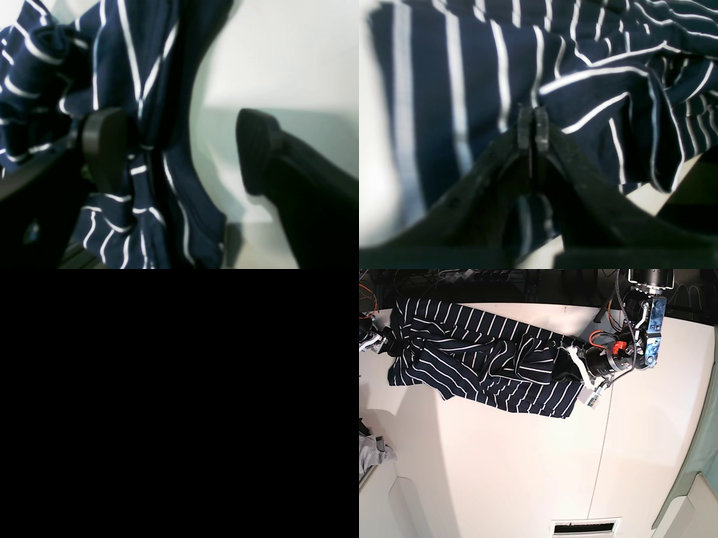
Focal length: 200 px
How far into the scene is the spot at pixel (404,198), counting from the camera in metres?

0.114 m

How far into the scene is the spot at pixel (443,69), counting from the camera in metres?

0.127 m

How far into the scene is the spot at pixel (411,193), counting from the camera in metres?

0.116 m

How far into the scene is the spot at pixel (710,47), counting from the camera in metres?

0.223 m

How far into the scene is the spot at pixel (365,101), counting from the camera in metres?

0.113 m

How far into the scene is the spot at pixel (450,174), counting from the camera in metres?

0.124 m

